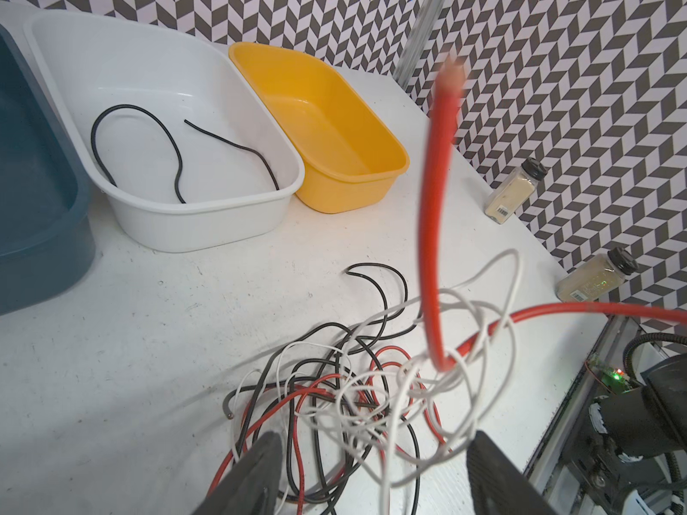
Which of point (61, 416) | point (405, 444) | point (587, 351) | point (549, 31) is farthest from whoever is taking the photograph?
point (549, 31)

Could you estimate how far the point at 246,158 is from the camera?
384mm

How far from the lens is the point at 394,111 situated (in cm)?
68.8

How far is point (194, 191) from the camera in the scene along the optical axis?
0.325m

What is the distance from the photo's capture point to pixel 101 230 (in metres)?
0.269

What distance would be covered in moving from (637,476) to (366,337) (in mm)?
353

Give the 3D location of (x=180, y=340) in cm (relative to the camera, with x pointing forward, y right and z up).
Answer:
(23.5, -12.7, -6.3)

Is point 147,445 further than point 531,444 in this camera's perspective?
No

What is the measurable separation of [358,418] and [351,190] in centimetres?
23.6

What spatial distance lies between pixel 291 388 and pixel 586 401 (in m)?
0.381

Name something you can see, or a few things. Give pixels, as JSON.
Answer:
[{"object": "red cable", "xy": [430, 223]}]

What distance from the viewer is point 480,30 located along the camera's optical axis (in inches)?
24.38

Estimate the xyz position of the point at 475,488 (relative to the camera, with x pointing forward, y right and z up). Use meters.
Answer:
(0.076, 0.038, -0.063)

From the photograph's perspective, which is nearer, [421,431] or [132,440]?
[132,440]

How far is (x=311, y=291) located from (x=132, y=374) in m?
0.157

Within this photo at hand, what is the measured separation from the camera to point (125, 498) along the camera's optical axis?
0.558ft

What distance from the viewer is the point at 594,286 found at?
0.424 metres

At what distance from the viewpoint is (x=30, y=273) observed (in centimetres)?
18.1
